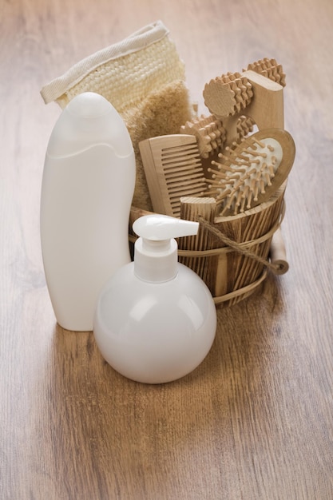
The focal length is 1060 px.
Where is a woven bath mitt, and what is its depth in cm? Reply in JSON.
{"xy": [133, 88], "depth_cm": 100.1}
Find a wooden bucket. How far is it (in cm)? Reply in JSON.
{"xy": [230, 248], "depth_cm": 94.3}
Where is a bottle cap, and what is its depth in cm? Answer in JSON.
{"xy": [159, 246], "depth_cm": 84.8}
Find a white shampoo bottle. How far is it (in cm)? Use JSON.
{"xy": [86, 207], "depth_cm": 90.5}
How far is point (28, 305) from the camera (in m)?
0.995
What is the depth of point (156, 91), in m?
1.001
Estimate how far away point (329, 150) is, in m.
1.243
